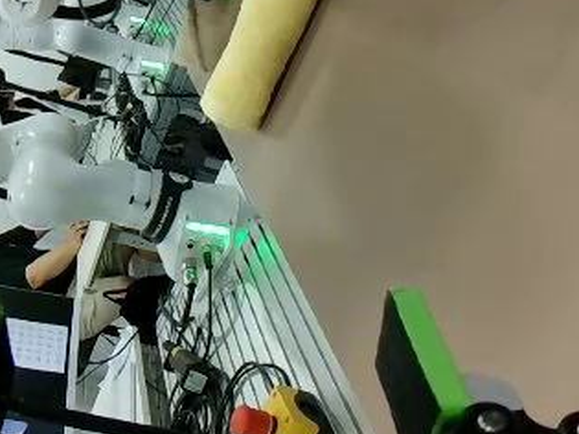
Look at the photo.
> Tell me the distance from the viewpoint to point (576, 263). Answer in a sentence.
The camera is 33.8 centimetres from point (576, 263).
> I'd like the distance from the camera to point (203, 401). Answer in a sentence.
It's about 105.4 centimetres away.
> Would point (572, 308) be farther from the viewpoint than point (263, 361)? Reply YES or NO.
NO
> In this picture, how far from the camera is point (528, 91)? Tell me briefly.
40.5 centimetres or so.
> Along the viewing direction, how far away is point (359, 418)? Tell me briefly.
Depth: 70.4 centimetres.
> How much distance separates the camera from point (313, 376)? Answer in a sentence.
I'd say 81.6 centimetres.
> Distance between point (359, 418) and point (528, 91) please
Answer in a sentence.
It comes to 42.8 centimetres.
